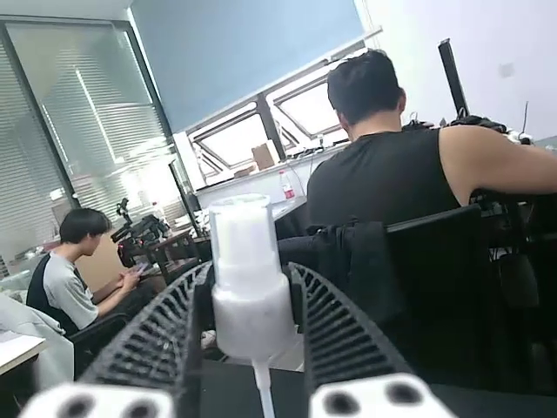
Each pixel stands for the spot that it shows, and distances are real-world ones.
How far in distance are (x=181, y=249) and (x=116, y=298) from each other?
0.480 metres

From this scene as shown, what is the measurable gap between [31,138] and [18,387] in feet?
6.496

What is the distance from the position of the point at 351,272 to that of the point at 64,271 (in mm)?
1675

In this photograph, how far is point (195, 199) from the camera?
3346 mm

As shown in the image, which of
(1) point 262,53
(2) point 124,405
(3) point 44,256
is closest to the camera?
(2) point 124,405

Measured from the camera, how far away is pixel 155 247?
219.5 centimetres

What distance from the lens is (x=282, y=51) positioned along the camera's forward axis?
2.565m

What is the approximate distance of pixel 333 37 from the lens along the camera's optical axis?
2.329 metres

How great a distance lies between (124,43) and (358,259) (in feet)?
11.126

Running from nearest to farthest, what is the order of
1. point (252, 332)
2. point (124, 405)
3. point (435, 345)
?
point (124, 405), point (252, 332), point (435, 345)

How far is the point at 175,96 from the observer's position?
3.311 metres

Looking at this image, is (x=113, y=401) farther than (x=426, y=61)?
No

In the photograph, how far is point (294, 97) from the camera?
2615 millimetres

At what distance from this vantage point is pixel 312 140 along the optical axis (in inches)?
102.92

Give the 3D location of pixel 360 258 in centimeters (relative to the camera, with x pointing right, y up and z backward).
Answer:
(14.8, -9.1, -67.4)

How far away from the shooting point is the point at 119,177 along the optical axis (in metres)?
3.170

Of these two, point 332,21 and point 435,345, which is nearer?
point 435,345

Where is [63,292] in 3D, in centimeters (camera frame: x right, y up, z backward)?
(-98.7, -41.1, -186.3)

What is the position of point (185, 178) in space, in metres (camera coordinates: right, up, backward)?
(-0.767, 0.232, -3.431)

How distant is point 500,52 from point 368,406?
2163mm

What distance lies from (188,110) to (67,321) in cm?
194.4

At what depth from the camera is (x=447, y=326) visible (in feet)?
2.375

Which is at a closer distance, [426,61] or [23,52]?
[426,61]
